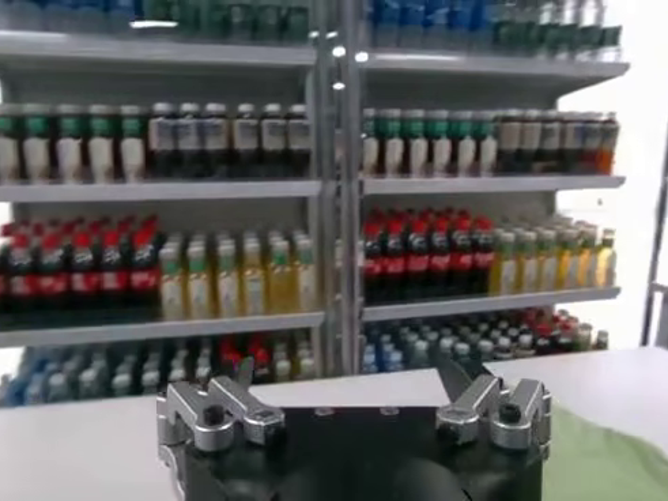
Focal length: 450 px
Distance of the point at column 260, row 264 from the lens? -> 124.9 cm
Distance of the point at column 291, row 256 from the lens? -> 128.4 cm
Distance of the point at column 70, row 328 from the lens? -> 111.2 cm
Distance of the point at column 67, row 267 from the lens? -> 111.5 cm
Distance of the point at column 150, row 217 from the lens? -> 135.2 cm
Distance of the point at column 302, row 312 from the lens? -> 125.4 cm
